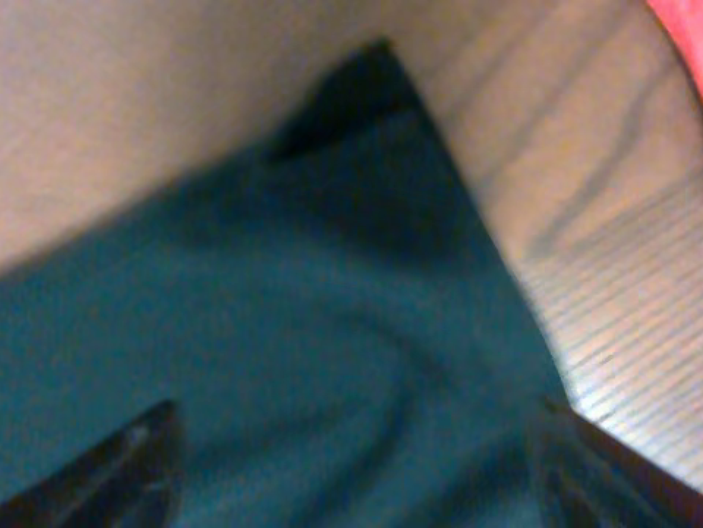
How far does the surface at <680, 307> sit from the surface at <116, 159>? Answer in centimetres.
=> About 17.3 cm
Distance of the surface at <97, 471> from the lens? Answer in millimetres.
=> About 67 mm
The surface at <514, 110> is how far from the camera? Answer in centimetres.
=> About 13.1 cm
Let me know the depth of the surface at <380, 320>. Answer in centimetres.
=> About 14.5 cm
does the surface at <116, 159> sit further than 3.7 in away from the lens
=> Yes
